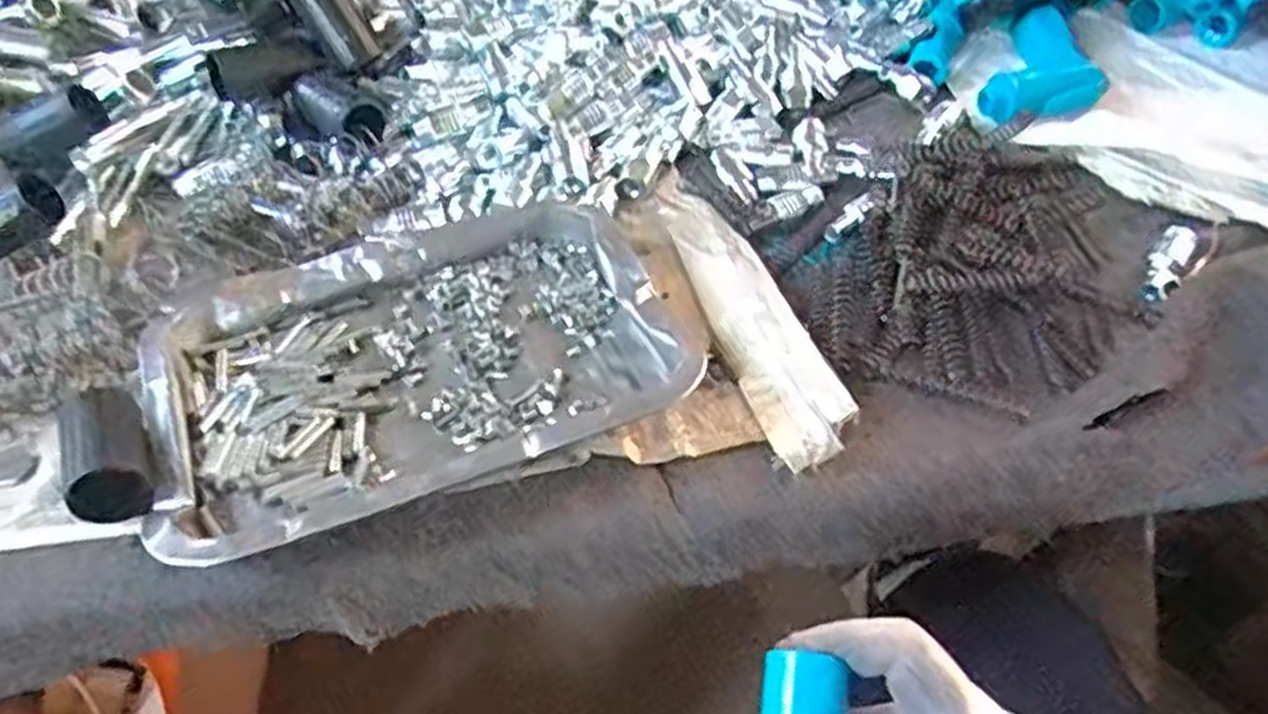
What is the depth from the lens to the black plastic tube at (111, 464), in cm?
40.3
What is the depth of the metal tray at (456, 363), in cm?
44.9
